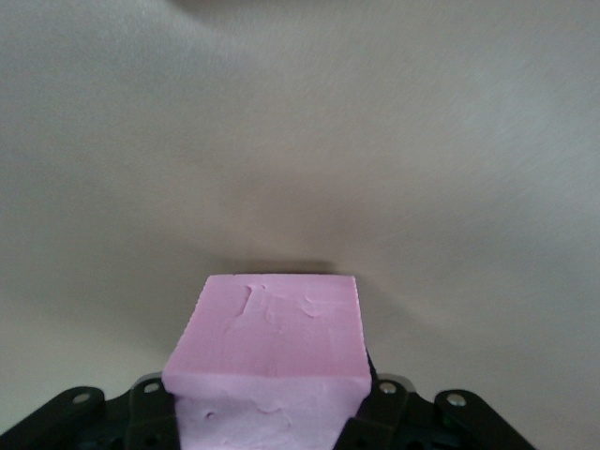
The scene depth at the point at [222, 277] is 15.4 centimetres.
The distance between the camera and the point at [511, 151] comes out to 14.9 centimetres.
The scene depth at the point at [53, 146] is 16.0 centimetres.
